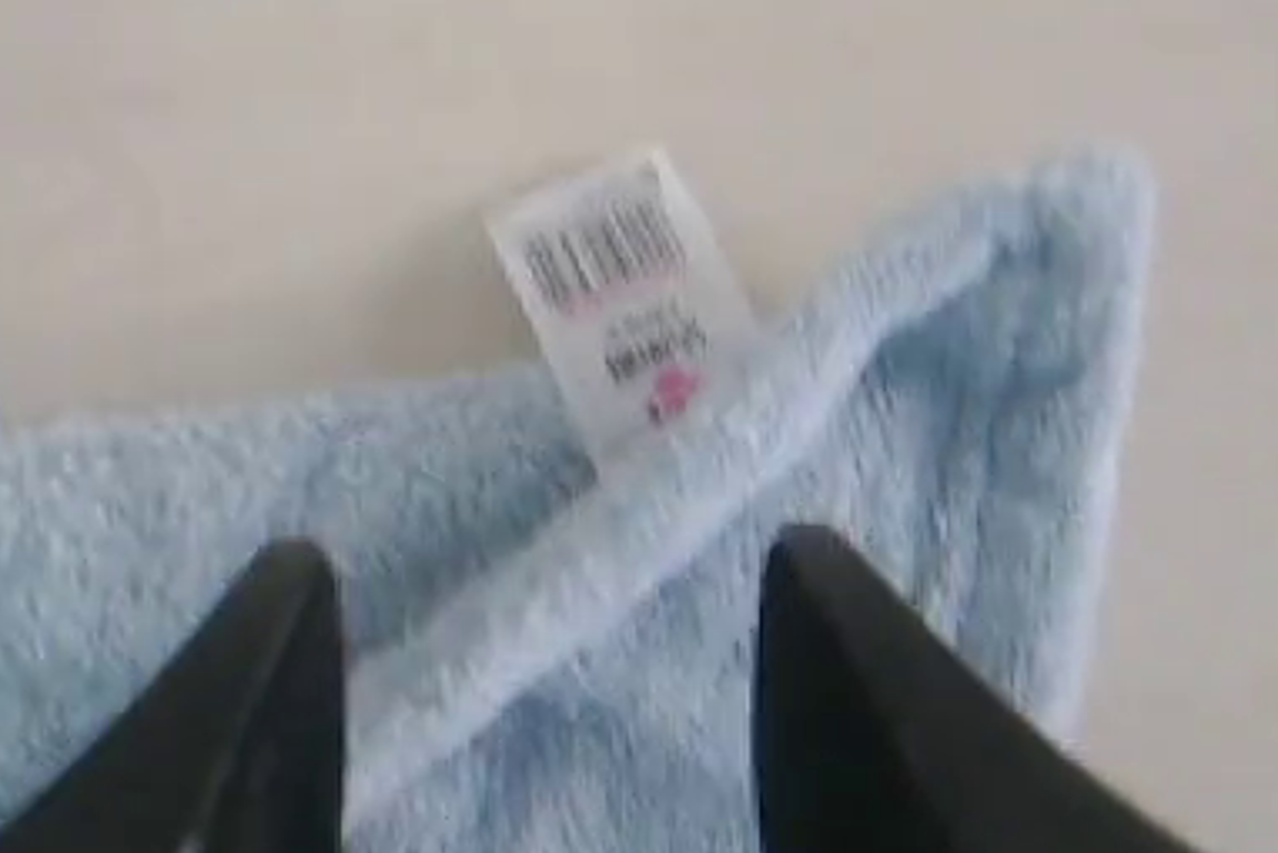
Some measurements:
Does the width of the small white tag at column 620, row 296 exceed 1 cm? Yep.
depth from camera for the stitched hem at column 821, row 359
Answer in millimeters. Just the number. 227
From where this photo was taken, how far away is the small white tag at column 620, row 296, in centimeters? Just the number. 23.3
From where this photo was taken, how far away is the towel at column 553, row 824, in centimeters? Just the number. 21.6
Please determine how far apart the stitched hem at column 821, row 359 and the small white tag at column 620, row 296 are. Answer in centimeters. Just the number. 2.9
